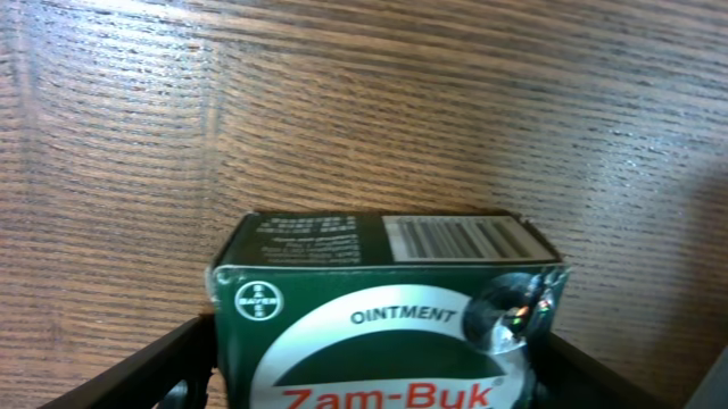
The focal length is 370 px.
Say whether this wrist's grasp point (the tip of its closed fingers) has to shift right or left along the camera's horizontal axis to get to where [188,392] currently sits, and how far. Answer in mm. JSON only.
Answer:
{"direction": "left", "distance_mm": 39}

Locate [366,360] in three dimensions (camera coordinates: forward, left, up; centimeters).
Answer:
(6.8, -0.1, -2.9)

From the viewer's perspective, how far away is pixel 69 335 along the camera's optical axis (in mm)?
98

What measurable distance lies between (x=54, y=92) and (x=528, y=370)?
0.372 ft

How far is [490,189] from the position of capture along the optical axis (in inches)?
3.50

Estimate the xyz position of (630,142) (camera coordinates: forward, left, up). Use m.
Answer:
(0.087, -0.063, 0.015)

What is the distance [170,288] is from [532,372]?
0.088 metres

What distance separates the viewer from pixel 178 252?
0.091m

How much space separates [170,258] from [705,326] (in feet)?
0.496

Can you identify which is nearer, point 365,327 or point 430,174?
point 365,327

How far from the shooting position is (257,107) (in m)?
0.080

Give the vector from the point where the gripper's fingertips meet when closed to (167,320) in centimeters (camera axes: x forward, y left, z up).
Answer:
(0.3, 5.1, 0.3)

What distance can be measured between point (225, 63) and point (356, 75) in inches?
1.08

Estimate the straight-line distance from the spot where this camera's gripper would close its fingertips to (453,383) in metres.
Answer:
0.030

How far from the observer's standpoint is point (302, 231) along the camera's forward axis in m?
0.076

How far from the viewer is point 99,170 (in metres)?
0.083

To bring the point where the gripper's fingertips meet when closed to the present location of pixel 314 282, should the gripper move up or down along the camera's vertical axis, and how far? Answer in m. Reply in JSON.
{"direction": "up", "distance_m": 0.021}

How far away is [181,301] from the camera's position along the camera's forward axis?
9.6 cm

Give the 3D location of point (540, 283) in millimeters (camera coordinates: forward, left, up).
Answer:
(66, -32, -14)

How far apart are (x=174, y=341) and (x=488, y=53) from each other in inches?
3.57

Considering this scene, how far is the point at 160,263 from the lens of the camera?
0.092 metres

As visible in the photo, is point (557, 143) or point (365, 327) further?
point (557, 143)

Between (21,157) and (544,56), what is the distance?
4.61 inches

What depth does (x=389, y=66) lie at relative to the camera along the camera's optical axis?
0.078m
